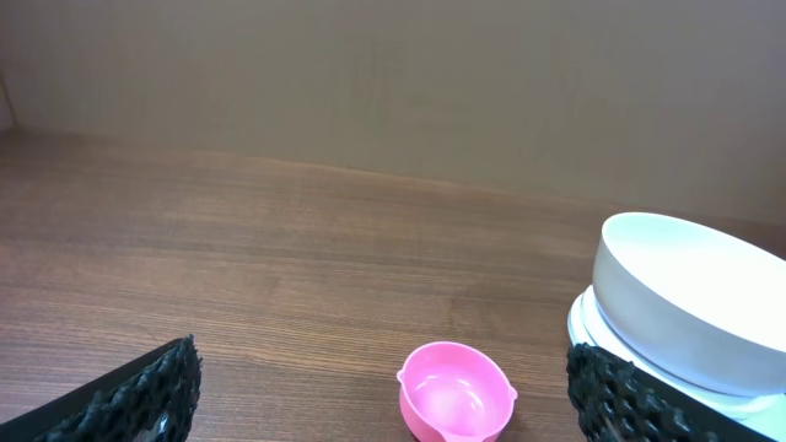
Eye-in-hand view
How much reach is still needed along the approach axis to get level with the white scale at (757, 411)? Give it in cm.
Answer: 12.1
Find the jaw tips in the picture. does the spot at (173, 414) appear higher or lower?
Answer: lower
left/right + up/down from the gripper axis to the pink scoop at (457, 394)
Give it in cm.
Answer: right: 4.6, then down: 16.2
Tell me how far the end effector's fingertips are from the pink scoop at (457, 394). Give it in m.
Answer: 0.211
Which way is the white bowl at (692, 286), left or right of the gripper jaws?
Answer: right
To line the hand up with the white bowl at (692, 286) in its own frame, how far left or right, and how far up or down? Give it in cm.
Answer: right: 27.3, then down: 14.0
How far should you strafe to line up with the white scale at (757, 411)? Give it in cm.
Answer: right: 25.6
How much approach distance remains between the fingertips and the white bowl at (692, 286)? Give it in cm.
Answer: 22.8
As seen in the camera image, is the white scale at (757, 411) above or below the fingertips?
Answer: below
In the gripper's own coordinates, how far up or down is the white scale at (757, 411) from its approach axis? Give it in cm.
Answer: down: 17.0
